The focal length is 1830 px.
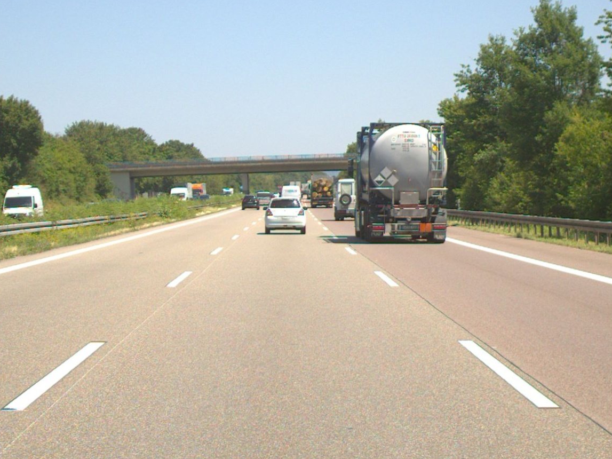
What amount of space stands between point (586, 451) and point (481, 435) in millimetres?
970

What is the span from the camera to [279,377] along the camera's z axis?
50.0 feet

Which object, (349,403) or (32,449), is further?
(349,403)

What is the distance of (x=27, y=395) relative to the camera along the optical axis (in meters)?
13.9

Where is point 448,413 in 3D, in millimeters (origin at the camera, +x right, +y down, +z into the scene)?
(992, 1269, 12734)

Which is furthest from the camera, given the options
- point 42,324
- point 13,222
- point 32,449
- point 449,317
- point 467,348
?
point 13,222

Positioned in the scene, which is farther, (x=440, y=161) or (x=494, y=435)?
(x=440, y=161)

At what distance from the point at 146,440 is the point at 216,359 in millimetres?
5526

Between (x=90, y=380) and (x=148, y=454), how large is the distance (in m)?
4.32

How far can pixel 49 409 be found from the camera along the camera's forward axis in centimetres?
1289

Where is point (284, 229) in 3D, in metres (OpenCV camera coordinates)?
(-0.86, -0.02, 74.91)

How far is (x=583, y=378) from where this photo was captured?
49.9 feet

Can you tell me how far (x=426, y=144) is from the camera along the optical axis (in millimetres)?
58040

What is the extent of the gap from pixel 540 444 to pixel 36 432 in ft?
10.5

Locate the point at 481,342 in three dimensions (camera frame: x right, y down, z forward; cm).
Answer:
(180, 115, 1883)

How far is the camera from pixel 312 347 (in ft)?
59.9

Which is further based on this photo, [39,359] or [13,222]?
[13,222]

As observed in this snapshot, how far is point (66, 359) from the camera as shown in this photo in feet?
55.2

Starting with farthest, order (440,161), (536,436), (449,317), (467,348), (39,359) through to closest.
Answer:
(440,161), (449,317), (467,348), (39,359), (536,436)

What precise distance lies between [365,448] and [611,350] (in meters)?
7.26

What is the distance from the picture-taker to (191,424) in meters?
12.0

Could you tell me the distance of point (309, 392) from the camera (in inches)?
556

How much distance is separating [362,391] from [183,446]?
127 inches
